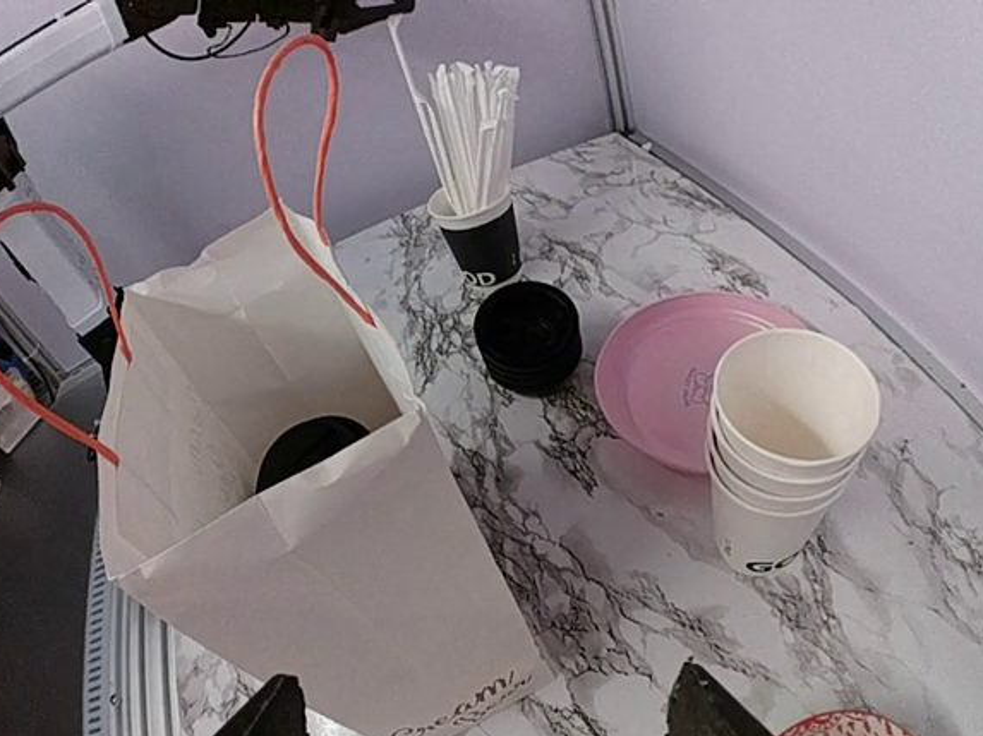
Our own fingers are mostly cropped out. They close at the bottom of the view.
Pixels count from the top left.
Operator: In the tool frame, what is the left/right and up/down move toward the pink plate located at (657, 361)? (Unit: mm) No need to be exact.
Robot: right by 156, down by 97
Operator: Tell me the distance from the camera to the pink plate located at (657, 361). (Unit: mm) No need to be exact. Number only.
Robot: 506
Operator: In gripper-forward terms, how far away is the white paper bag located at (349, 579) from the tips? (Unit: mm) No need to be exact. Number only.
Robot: 88
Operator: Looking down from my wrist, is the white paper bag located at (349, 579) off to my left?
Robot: Yep
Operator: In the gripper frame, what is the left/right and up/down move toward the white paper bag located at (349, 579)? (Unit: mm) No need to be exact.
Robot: left by 46, down by 50
